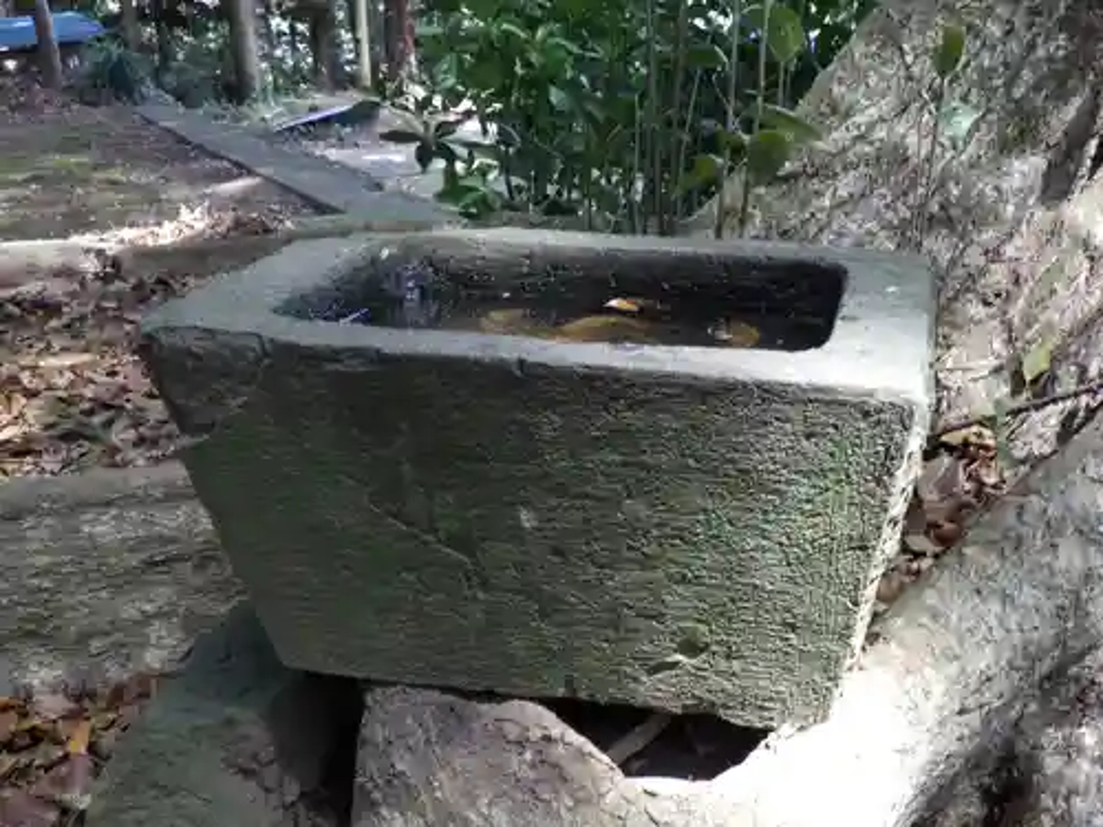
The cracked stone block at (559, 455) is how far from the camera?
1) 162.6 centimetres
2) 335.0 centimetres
1
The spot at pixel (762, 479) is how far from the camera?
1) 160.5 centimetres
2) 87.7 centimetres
1
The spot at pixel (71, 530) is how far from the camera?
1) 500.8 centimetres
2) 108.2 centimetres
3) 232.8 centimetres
3
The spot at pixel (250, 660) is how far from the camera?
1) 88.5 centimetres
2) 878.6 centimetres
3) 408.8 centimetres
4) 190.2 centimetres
4
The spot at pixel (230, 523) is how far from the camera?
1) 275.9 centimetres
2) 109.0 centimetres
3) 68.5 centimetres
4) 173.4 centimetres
4
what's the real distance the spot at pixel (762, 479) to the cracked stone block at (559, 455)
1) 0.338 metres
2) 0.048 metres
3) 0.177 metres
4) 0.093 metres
3
